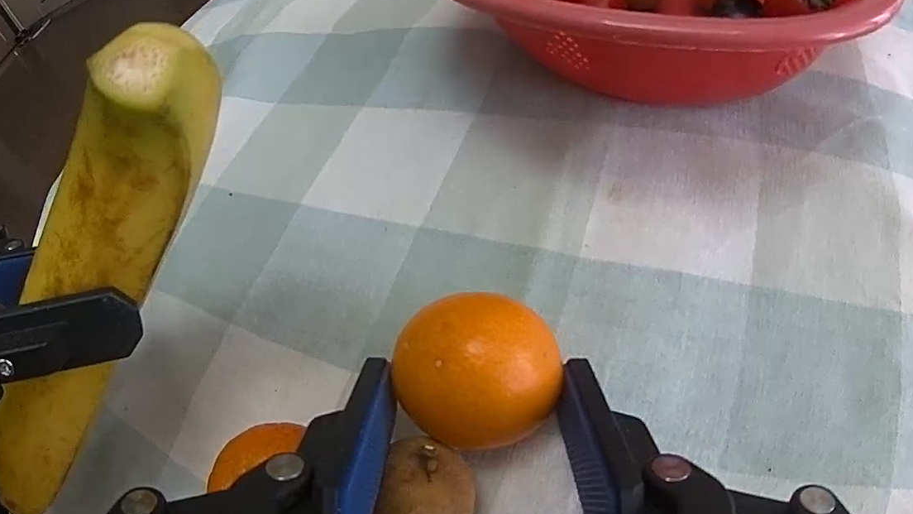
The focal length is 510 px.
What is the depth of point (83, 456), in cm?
14.5
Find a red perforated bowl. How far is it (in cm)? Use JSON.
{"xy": [746, 64], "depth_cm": 12.6}
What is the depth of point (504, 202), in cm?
16.4
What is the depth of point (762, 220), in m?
0.137
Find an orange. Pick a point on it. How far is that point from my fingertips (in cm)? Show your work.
Where the fingertips would meet: pixel (478, 383), depth ~ 12.9 cm
Orange: pixel (475, 370), depth ~ 10.1 cm
Ahead = object depth - fingertip depth = 10.1 - 12.9 = -2.8 cm
Right of the fingertips ~ -0.1 cm
Down from the fingertips ~ -1.1 cm
Straight-line distance = sqrt(ahead**2 + right**2 + down**2) = sqrt((-2.8)**2 + (-0.1)**2 + (-1.1)**2) = 3.0 cm
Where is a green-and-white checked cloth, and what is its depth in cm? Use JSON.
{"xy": [866, 281], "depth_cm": 11.7}
